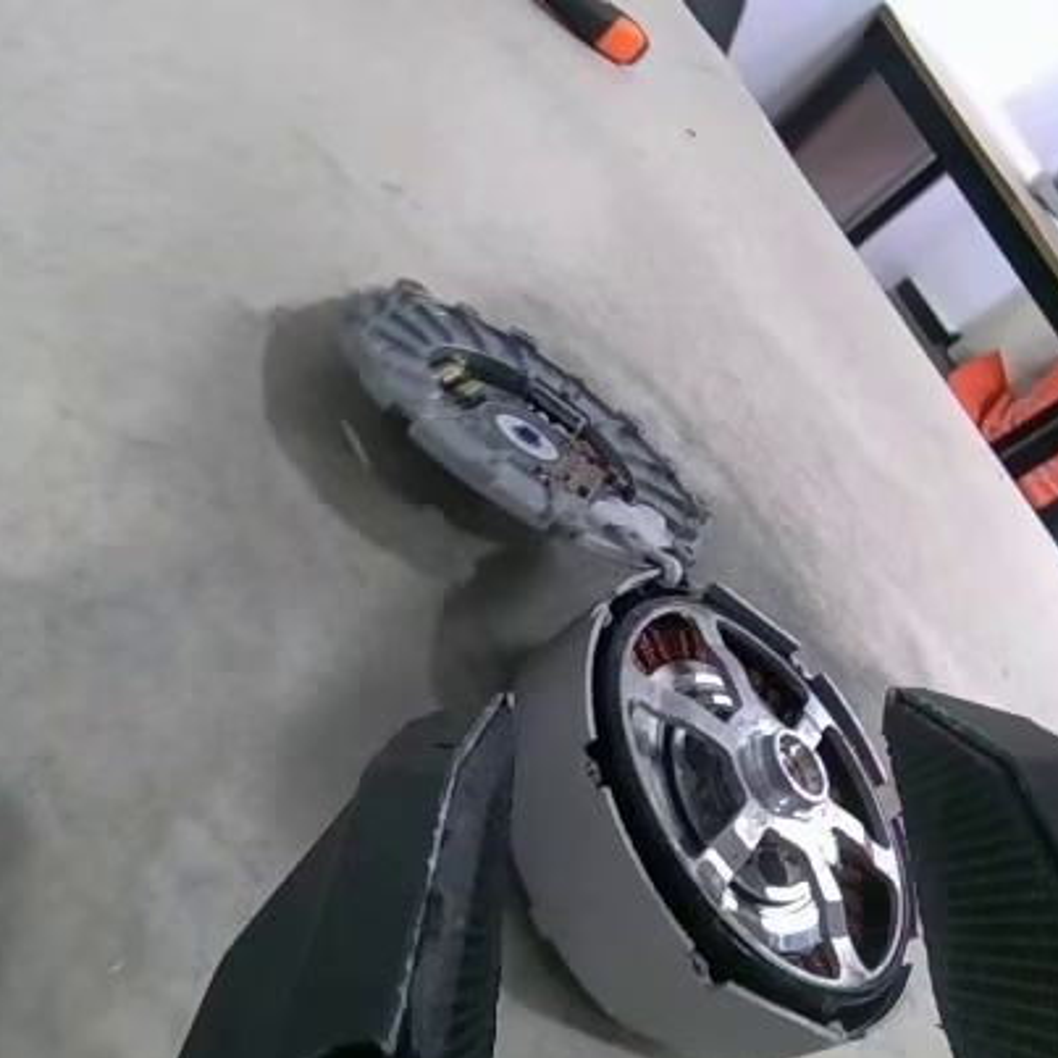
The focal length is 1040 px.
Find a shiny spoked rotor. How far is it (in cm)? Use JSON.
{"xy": [754, 775], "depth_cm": 18.4}
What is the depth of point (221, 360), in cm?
19.0
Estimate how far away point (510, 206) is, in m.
0.310
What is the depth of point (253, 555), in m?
0.174
